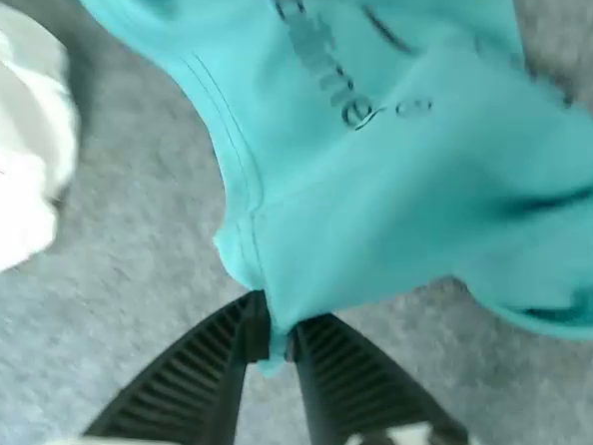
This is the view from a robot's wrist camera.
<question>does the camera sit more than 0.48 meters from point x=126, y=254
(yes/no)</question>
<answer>No</answer>
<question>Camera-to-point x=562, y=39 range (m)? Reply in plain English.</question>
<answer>The camera is 0.210 meters from point x=562, y=39.</answer>
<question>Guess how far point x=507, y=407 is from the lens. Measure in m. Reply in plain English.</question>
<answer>0.248 meters or so.</answer>
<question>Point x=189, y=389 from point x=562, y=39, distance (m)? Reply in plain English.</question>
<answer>Estimated: 0.222 meters.</answer>
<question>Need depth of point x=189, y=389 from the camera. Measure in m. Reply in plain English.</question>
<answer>It's roughly 0.092 meters from the lens.</answer>
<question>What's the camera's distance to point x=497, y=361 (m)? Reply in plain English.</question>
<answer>0.243 meters.</answer>
